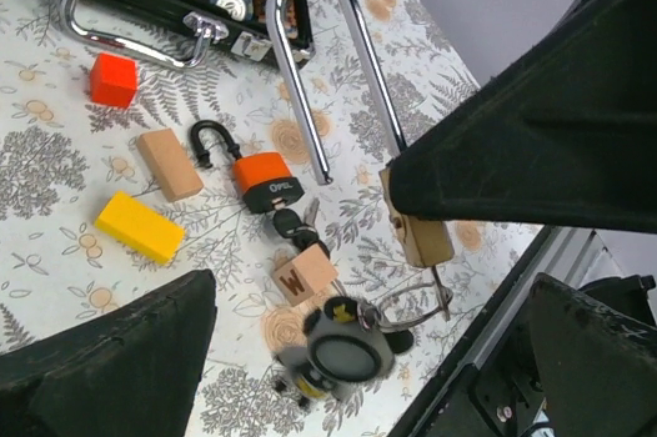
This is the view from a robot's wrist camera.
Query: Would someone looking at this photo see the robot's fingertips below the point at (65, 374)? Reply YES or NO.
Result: NO
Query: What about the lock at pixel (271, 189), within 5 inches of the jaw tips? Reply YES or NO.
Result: NO
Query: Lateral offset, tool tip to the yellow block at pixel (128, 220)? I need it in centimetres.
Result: Left: 15.2 centimetres
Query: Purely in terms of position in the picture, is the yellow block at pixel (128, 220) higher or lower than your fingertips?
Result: Higher
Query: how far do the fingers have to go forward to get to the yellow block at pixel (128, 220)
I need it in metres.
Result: 0.131 metres
